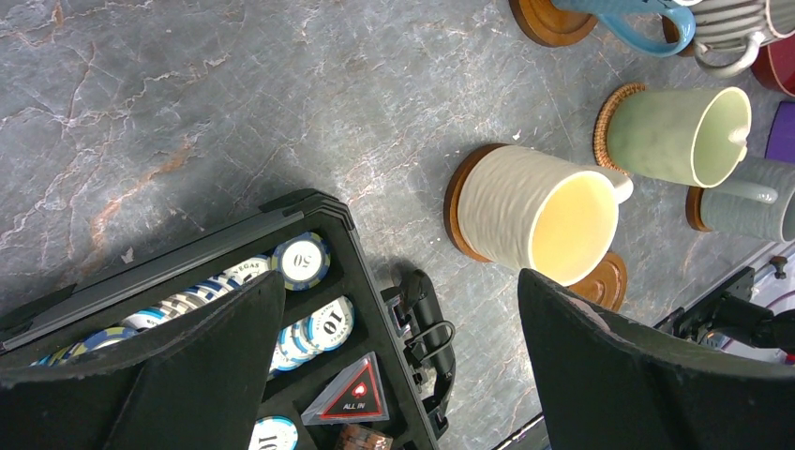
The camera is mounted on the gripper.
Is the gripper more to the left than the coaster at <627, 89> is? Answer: yes
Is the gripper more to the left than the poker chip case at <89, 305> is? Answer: no
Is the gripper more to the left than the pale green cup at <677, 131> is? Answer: yes
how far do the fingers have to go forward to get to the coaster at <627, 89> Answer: 28.8 cm forward.
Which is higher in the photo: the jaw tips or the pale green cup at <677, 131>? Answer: The pale green cup at <677, 131> is higher in the photo.
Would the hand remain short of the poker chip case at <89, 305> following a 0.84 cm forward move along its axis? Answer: yes
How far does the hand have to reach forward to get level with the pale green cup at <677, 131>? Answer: 20.0 cm ahead.
